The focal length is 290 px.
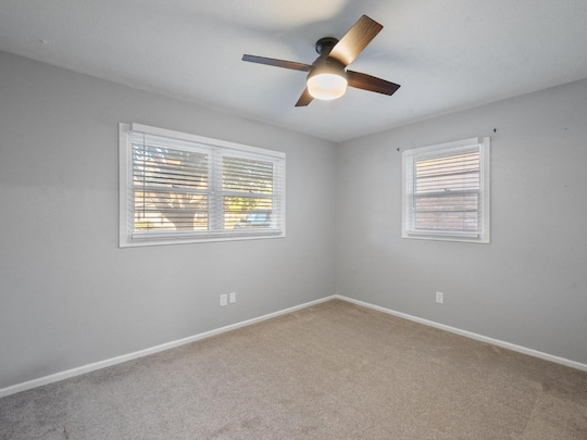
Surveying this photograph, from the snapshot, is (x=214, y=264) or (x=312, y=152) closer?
(x=214, y=264)

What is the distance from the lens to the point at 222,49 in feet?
6.93

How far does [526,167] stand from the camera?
8.76 feet

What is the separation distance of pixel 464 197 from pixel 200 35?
2.97 m

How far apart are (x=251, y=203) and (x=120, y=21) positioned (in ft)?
6.98

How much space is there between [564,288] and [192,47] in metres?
3.66

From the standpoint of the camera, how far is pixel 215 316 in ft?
10.8

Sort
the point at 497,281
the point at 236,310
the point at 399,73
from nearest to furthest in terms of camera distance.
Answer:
1. the point at 399,73
2. the point at 497,281
3. the point at 236,310

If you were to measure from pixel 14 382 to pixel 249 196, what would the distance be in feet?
8.20

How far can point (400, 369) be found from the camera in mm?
2445

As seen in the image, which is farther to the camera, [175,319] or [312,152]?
[312,152]

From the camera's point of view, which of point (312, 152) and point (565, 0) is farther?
point (312, 152)

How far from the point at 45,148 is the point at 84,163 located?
0.85ft

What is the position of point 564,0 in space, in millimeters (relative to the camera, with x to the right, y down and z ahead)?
(1505, -1217, 1511)

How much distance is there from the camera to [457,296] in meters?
3.17

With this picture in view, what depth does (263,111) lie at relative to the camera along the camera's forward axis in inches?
129

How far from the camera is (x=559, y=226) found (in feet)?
8.18

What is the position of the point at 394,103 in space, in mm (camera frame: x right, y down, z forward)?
(1068, -1228, 2991)

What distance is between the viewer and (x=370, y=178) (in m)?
4.07

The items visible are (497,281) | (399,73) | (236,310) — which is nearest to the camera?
(399,73)

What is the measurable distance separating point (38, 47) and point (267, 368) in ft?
9.83

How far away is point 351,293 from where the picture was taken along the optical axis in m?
4.37

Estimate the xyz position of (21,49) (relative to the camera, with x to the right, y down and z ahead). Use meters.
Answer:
(-1.96, -1.23, 2.19)
